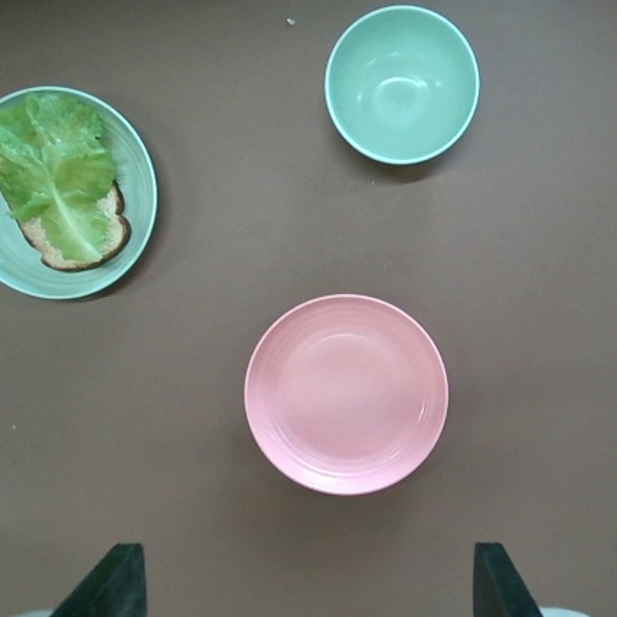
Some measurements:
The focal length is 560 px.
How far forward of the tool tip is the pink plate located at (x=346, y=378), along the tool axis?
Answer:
402 mm in the pointing direction.
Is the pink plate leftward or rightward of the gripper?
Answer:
From what I can see, right.
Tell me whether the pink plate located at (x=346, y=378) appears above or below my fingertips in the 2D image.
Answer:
The pink plate located at (x=346, y=378) appears above the fingertips in the 2D image.
